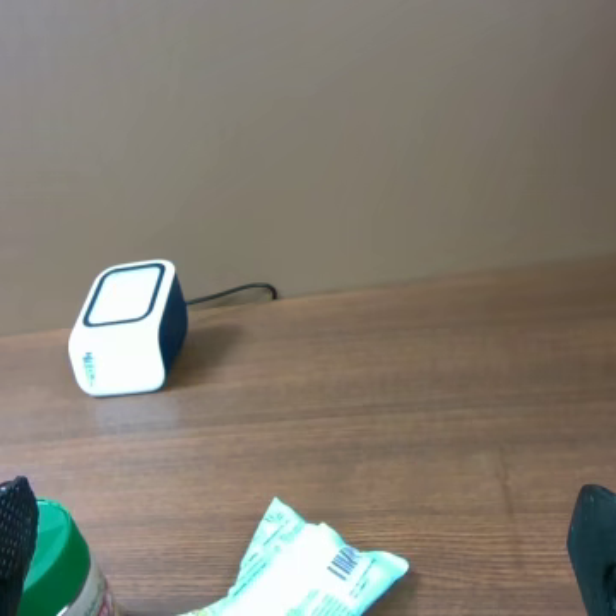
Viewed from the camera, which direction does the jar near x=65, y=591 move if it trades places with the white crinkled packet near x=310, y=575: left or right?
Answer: Right.
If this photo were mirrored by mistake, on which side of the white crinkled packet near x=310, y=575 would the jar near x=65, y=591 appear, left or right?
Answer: Right.
